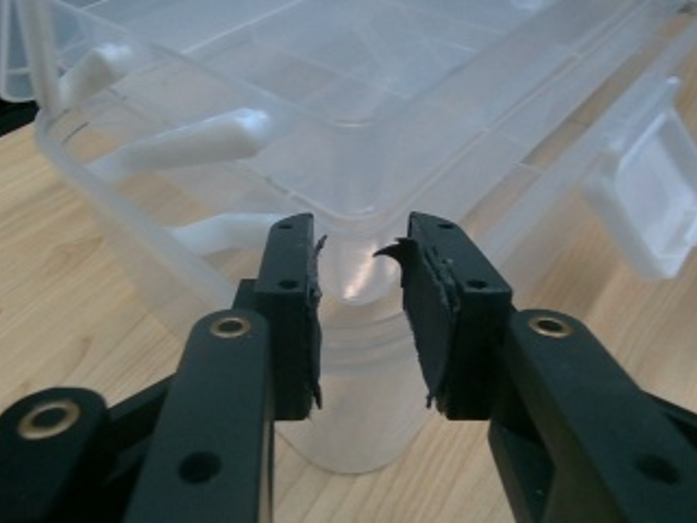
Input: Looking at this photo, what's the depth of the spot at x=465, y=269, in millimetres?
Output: 88 millimetres
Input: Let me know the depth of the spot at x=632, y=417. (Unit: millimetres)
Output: 58 millimetres
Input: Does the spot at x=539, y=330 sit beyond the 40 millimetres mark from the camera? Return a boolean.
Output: true
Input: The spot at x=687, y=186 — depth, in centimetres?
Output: 20.2 centimetres
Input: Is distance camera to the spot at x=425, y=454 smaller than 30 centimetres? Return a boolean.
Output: true
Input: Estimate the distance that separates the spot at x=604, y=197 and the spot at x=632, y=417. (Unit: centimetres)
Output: 13.7 centimetres
